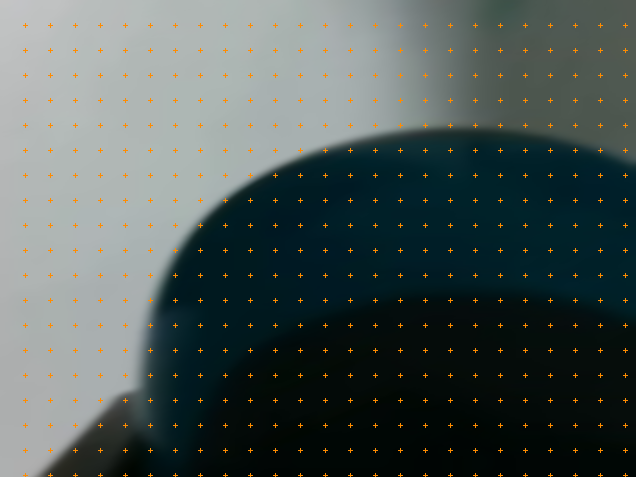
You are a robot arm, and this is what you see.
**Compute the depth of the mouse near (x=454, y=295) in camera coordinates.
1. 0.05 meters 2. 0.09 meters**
2. 0.09 meters

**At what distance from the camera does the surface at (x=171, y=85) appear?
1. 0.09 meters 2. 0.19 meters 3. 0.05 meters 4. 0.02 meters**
2. 0.19 meters

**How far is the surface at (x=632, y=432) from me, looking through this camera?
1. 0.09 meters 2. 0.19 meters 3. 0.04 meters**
1. 0.09 meters

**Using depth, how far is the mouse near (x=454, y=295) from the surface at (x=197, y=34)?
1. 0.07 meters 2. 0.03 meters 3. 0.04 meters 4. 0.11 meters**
4. 0.11 meters

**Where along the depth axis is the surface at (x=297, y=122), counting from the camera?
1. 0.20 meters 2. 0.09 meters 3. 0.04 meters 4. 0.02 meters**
1. 0.20 meters

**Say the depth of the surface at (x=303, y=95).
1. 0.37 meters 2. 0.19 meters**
2. 0.19 meters

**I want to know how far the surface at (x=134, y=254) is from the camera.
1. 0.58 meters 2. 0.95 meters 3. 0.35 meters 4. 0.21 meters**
4. 0.21 meters

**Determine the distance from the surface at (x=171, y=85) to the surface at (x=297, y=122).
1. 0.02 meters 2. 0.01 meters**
1. 0.02 meters

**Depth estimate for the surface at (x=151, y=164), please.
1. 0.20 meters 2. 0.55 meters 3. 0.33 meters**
1. 0.20 meters

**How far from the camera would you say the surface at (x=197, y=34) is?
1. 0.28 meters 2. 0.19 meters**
2. 0.19 meters

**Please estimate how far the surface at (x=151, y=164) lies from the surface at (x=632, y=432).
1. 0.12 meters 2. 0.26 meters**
1. 0.12 meters

